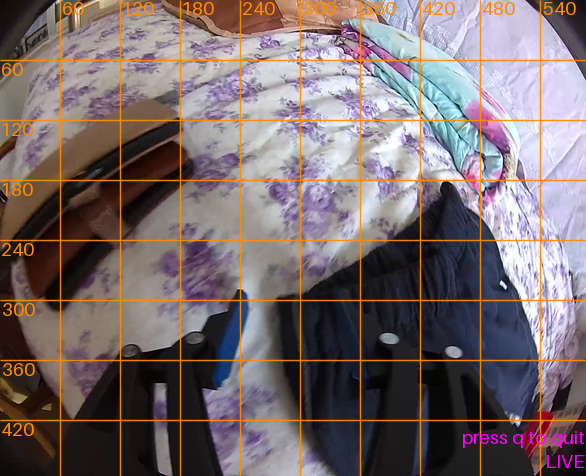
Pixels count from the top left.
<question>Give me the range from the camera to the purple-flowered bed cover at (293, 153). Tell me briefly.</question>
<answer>Roughly 6.9 inches from the viewpoint.</answer>
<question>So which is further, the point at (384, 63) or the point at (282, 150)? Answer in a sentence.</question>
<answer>I think the point at (384, 63).</answer>
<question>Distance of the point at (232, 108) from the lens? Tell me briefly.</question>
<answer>Roughly 6.9 inches from the viewpoint.</answer>
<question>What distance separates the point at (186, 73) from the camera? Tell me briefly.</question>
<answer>About 7.1 inches.</answer>
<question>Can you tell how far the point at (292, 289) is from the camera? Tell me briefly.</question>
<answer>Estimated at 5.4 inches.</answer>
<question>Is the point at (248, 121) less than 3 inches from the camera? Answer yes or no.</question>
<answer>no</answer>
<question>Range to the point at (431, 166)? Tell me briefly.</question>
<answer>Around 9.5 inches.</answer>
